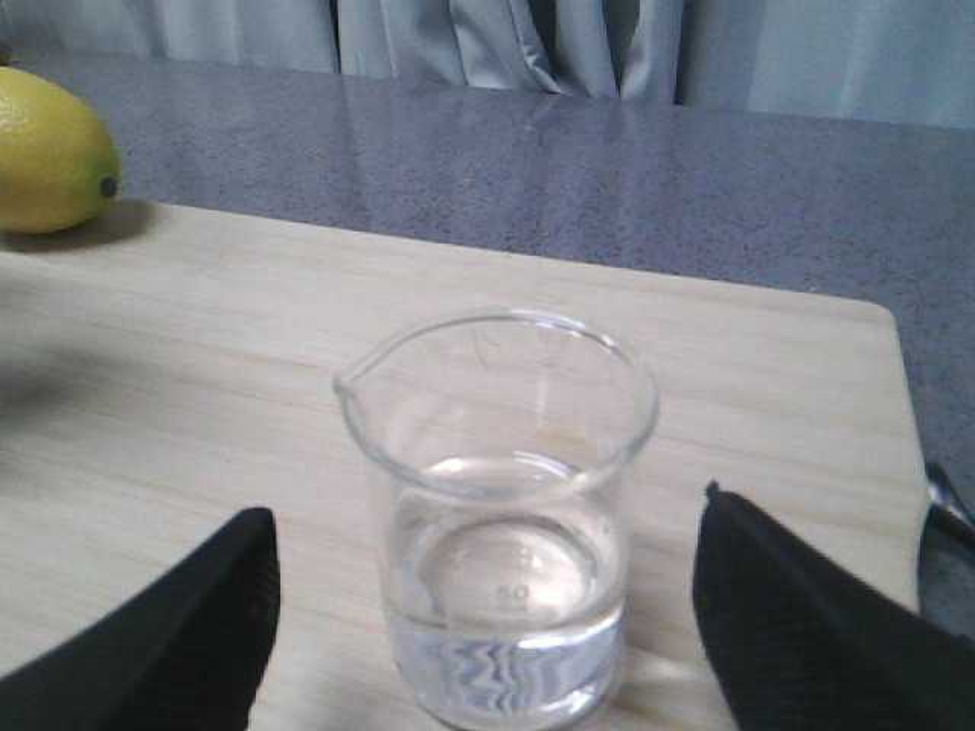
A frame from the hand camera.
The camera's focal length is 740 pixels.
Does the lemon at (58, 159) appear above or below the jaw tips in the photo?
Above
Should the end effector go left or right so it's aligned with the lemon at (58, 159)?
Left
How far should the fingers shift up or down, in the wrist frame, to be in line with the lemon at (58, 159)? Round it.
4 centimeters up
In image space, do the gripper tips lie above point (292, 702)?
Yes
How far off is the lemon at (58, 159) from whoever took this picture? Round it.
Roughly 29 centimeters
